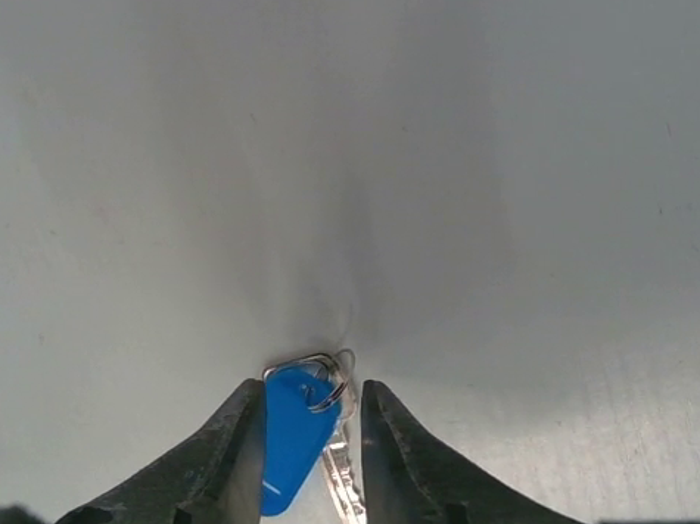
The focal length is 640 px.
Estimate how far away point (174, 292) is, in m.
0.171
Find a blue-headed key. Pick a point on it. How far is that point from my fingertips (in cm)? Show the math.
Where the fingertips would meet: at (311, 392), depth ≈ 14.9 cm
Blue-headed key: at (298, 429), depth ≈ 16.5 cm
Forward = object depth − fingertip depth = 16.5 − 14.9 = 1.6 cm
Right of the fingertips ≈ -0.4 cm
Down from the fingertips ≈ 1.1 cm
Distance = √(forward² + right² + down²) = √(1.6² + (-0.4)² + 1.1²) = 2.0 cm
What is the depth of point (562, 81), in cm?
13.1
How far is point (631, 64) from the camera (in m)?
0.127
